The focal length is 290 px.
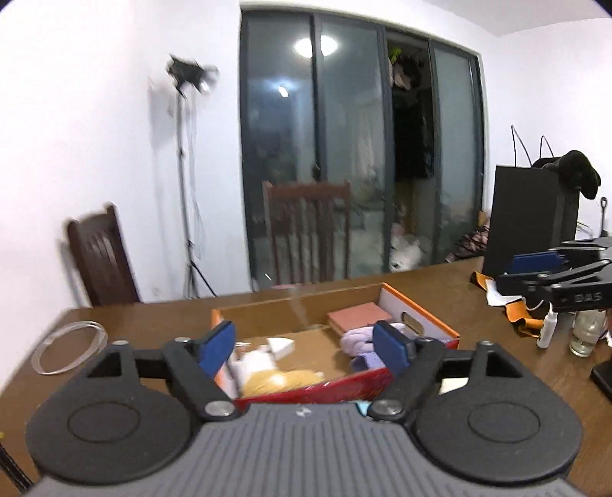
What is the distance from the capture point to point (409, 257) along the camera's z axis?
8.902 feet

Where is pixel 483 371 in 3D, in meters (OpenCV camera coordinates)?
(0.055, 0.036, 0.071)

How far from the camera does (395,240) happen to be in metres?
2.681

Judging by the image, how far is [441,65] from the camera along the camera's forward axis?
199.7 cm

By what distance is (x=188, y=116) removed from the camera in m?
1.595

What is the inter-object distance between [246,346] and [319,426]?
451 mm

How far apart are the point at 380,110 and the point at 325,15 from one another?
0.930 m

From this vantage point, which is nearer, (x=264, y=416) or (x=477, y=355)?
(x=264, y=416)

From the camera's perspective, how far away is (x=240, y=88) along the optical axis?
5.596 ft

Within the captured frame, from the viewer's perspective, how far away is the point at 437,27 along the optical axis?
5.875 feet

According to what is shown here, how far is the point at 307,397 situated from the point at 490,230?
0.705m

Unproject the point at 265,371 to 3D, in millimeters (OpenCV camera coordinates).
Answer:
(-50, 145, 338)

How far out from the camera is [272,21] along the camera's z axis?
1626 millimetres

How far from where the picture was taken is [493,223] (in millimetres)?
683

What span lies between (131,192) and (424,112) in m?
2.439

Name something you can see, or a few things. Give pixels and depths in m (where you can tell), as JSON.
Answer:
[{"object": "open orange-and-red cardboard box", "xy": [417, 308], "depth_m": 0.444}, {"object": "small white bottle", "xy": [545, 329], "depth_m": 0.371}, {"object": "coiled clear cable", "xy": [69, 344]}, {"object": "black bag", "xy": [532, 214], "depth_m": 0.522}, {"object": "glass", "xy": [585, 337]}]

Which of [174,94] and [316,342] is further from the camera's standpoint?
[174,94]

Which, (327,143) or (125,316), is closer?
(125,316)
